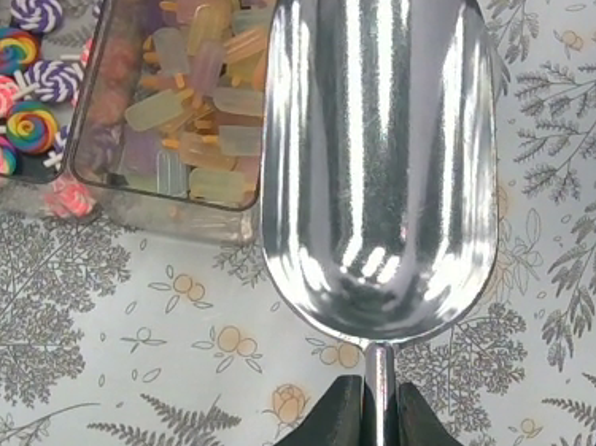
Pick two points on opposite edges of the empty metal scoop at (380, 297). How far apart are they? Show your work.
True span ≈ 4.7 cm
Edge pixels: (282, 296), (479, 298)
Span in pixels = √((479 − 282)² + (298 − 296)²) = 197 px
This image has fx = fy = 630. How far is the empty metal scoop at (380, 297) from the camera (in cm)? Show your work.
Distance = focal length × true span / span in pixels = 630 × 4.7 / 197 = 15.0 cm
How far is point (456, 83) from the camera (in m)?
0.151
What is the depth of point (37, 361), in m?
0.299
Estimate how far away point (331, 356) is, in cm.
32.0
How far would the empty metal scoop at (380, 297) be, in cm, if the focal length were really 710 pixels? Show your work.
Distance = focal length × true span / span in pixels = 710 × 4.7 / 197 = 16.9 cm
